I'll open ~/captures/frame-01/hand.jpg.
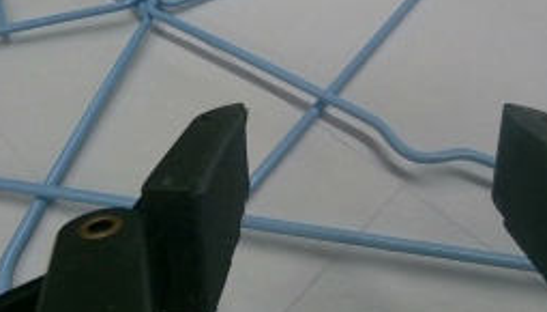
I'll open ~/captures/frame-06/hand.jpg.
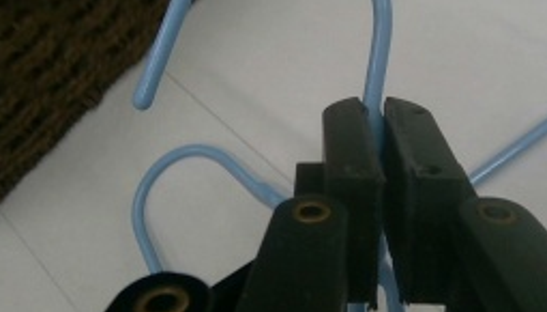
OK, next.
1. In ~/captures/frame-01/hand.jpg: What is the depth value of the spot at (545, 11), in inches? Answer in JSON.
{"value_in": 8.5}
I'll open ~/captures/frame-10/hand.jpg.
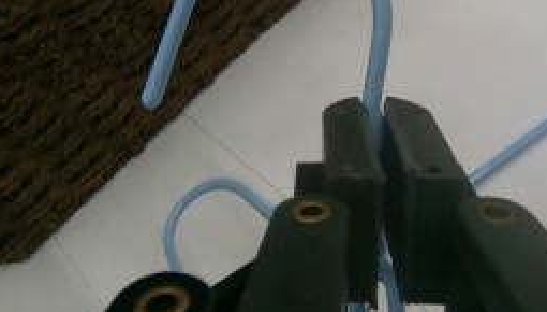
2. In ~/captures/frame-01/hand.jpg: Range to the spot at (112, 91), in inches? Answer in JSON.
{"value_in": 8.5}
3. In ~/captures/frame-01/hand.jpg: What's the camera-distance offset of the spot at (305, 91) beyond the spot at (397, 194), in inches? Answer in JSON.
{"value_in": 1.2}
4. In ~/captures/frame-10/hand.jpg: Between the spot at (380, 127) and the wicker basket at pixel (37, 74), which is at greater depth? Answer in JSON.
{"value": "wicker basket at pixel (37, 74)"}
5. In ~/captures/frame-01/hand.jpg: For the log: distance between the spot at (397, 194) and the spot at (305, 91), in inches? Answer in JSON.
{"value_in": 2.4}
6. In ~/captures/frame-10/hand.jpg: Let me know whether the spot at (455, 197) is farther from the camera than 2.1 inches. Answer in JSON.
{"value": true}
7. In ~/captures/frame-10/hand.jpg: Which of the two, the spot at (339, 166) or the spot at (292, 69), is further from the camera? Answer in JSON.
{"value": "spot at (292, 69)"}
